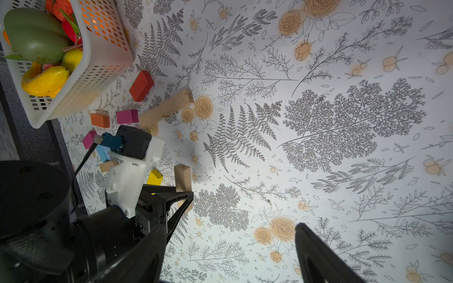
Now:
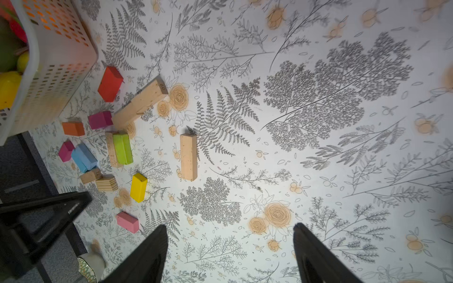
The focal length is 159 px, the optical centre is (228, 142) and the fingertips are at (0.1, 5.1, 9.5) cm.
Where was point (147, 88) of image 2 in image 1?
[176, 95]
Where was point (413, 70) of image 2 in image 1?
[426, 116]
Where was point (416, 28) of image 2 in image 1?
[432, 79]
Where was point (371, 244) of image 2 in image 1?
[371, 270]
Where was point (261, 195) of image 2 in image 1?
[269, 207]
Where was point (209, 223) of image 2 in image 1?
[216, 226]
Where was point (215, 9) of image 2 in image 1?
[248, 35]
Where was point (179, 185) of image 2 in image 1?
[193, 187]
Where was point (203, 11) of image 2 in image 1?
[236, 35]
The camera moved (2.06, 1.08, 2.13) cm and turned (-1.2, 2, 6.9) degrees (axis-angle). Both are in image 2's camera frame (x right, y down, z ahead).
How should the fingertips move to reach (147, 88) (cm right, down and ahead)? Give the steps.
In image 1: (176, 95)
Lens distortion: small
Corrected for the turn = (176, 95) rotated by (1.2, -2, -6.9) degrees = (164, 98)
Parallax in x = 164 - 147 = 17 px
Pixels from centre = 164 - 228 = -64 px
Depth = (focal length * move right - pixels from centre * move ahead) / parallax = (159 * 2.06 - (-64) * 2.13) / 17 = (327.54 - (-136.32)) / 17 = 463.86 / 17 = 27.3 cm
Right of the camera ≈ -13.9 cm
Down from the camera ≈ -8.7 cm
Offset = (right, down, depth) - fingertips = (-13.9, -8.7, 27.3) - (0.1, 5.1, 9.5) = (-14.0, -13.8, 17.8) cm
Would the fingertips close on that exact spot? no
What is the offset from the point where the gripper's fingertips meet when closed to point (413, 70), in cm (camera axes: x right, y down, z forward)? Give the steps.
In image 1: (426, 116)
Lens distortion: small, but non-square pixels can throw off triangulation
Estimated depth ≈ 15.7 cm
Right of the camera ≈ 18.4 cm
Down from the camera ≈ -6.7 cm
Offset = (right, down, depth) - fingertips = (18.4, -6.7, 15.7) - (0.1, 5.1, 9.5) = (18.3, -11.8, 6.2) cm
Would the fingertips close on that exact spot? no
